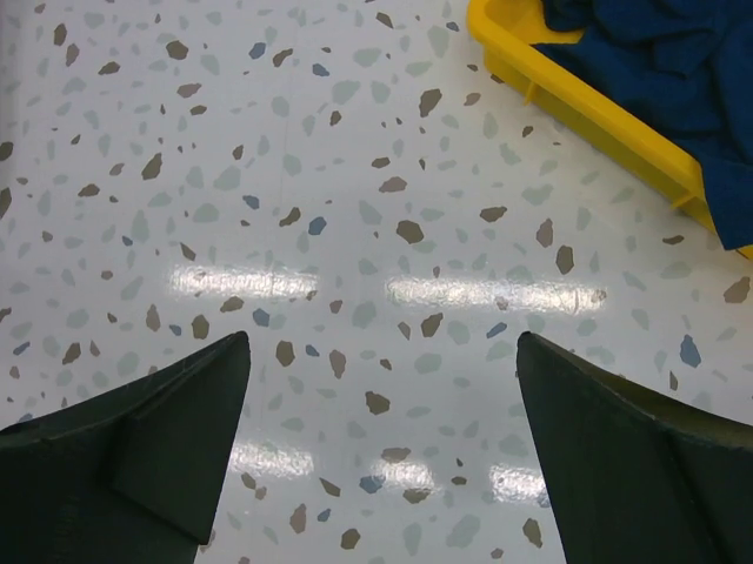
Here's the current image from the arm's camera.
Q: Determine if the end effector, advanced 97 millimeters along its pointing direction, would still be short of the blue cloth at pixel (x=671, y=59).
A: Yep
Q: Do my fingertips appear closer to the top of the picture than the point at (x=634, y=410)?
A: Yep
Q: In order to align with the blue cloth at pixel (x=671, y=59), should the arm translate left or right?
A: Right
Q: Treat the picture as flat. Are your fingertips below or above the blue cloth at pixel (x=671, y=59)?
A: Below
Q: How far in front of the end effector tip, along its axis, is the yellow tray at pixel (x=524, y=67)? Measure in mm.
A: 211 millimeters
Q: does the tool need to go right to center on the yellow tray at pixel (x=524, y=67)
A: Yep
